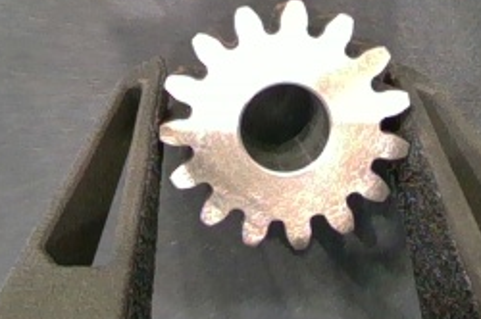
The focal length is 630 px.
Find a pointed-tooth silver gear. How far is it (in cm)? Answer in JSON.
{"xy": [287, 56], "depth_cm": 10.4}
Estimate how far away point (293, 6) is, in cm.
10.4
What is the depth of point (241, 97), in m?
0.10
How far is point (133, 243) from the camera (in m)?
0.08
